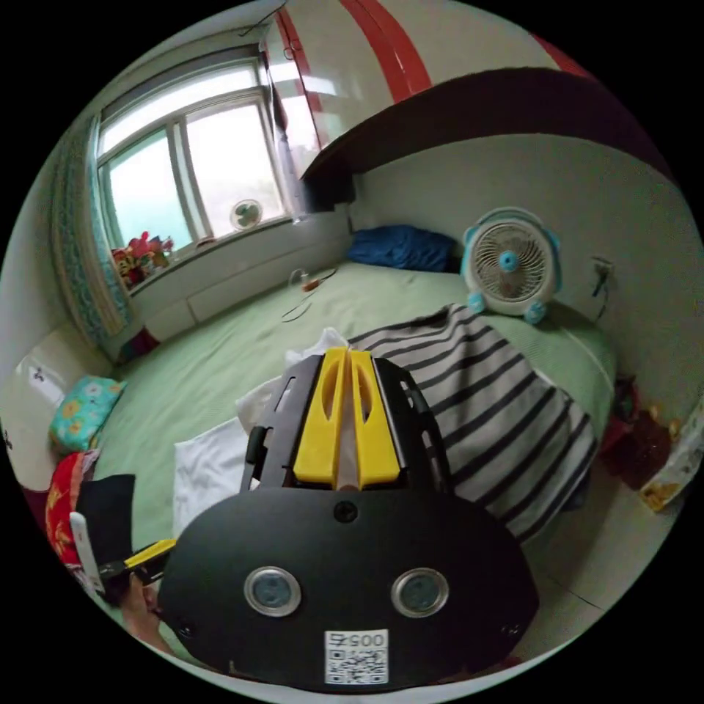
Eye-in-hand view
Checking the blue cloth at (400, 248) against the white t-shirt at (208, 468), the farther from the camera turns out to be the blue cloth.
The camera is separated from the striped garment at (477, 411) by 281 millimeters.
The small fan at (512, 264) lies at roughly 594 millimeters from the camera.
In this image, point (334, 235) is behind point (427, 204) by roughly 583 millimeters.
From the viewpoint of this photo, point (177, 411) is 601 millimeters away.
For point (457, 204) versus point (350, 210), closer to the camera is point (457, 204).
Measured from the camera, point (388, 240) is 1426 millimeters away.
